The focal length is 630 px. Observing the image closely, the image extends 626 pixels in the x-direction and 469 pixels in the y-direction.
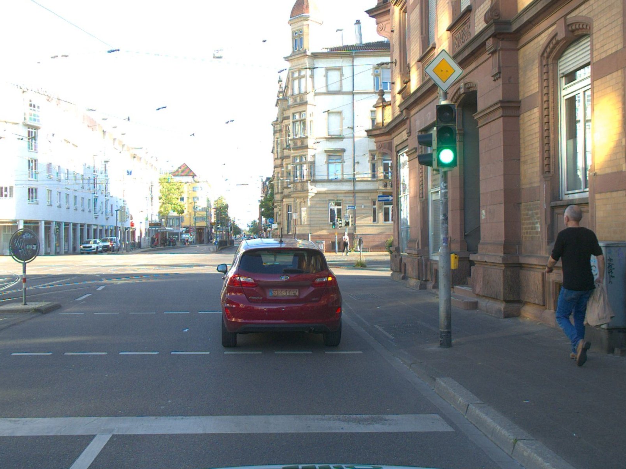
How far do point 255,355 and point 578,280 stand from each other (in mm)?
3990

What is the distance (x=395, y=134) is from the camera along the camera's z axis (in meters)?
20.3

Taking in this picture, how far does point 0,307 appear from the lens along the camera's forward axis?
12.8 metres

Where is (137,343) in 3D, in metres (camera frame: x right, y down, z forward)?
(-2.56, 1.51, 9.13)

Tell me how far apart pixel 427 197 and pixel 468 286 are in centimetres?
361

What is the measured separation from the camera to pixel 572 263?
281 inches

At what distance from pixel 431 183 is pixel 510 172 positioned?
17.4 feet

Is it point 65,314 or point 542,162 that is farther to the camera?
point 65,314

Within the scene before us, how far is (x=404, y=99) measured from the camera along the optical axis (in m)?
17.2

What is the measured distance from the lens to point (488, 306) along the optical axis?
1149cm

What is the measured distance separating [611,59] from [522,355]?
3799 millimetres

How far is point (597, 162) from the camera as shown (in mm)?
8540

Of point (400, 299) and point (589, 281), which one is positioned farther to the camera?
point (400, 299)

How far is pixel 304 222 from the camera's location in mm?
59626

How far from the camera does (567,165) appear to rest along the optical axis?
9975 mm

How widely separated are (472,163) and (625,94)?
231 inches

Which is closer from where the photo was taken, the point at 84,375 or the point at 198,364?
the point at 84,375

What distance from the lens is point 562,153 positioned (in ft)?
32.7

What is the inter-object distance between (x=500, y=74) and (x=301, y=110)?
4902 centimetres

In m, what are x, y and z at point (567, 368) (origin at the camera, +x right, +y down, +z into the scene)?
(2.73, 1.38, 6.85)

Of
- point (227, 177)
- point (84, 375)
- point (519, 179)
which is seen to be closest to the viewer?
point (84, 375)

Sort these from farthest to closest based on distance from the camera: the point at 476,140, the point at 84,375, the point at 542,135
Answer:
the point at 476,140 > the point at 542,135 > the point at 84,375

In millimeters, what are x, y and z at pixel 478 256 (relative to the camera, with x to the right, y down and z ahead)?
(3108, 398, 11951)
